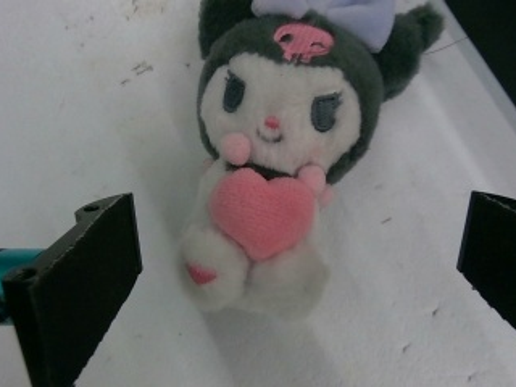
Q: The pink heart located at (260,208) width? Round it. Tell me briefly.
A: The pink heart located at (260,208) is roughly 3 centimetres across.
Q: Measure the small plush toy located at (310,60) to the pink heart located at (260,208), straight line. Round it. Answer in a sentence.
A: From the small plush toy located at (310,60) to the pink heart located at (260,208) it is 5 centimetres.
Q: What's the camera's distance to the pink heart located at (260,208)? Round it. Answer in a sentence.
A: In this image, the depth of the pink heart located at (260,208) is roughly 10 centimetres.
